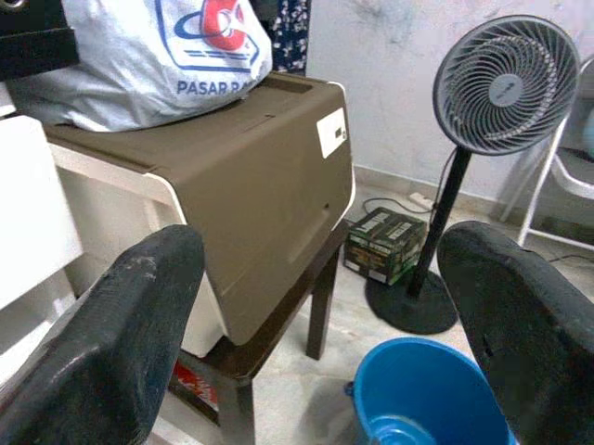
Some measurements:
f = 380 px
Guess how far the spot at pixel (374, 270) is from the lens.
120.6 cm
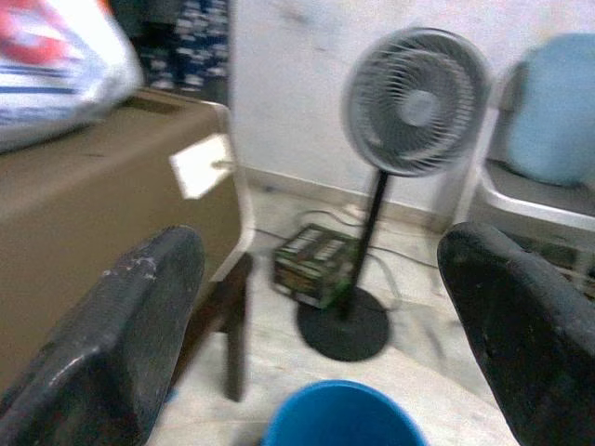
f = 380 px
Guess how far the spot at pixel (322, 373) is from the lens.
97.7 cm
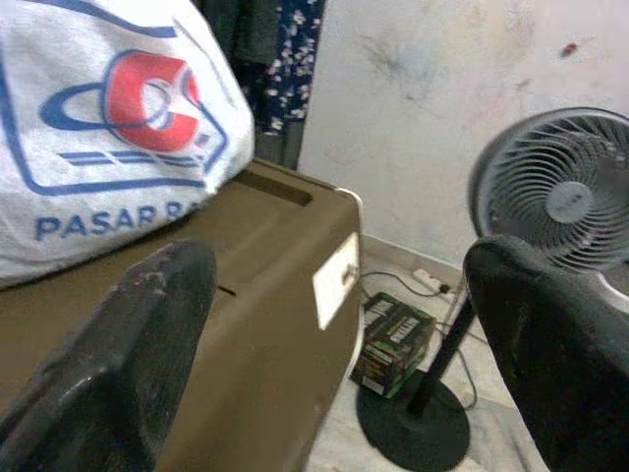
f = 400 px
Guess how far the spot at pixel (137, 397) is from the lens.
6.2 cm
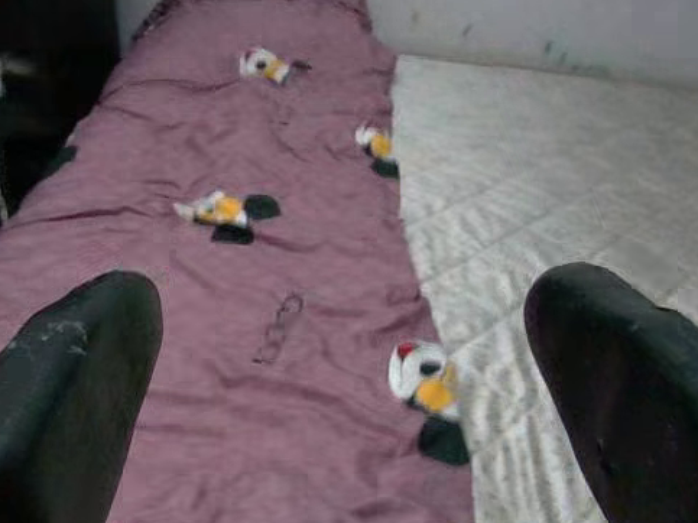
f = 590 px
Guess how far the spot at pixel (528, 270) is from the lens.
74.8 cm
